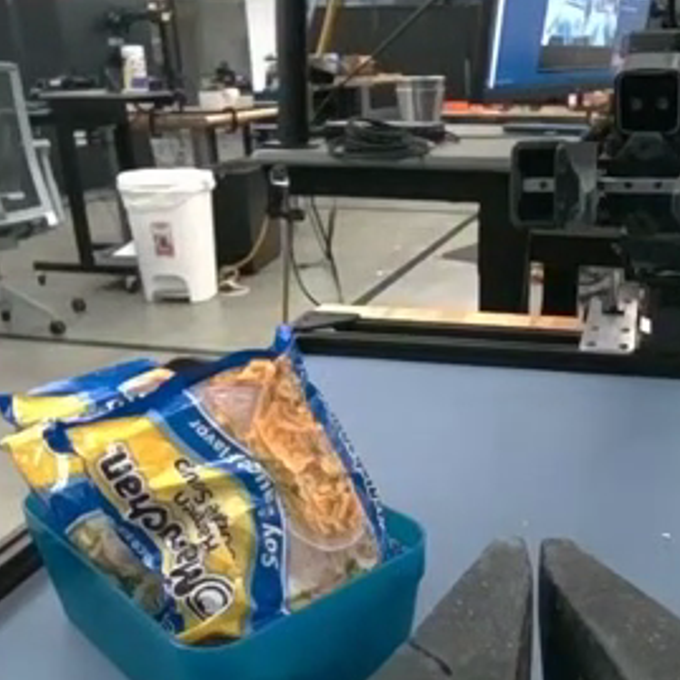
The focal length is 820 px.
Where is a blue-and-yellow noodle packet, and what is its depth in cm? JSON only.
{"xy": [231, 496], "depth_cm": 34.8}
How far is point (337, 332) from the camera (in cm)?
85.6
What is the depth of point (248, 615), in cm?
34.0
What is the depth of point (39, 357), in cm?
341.7
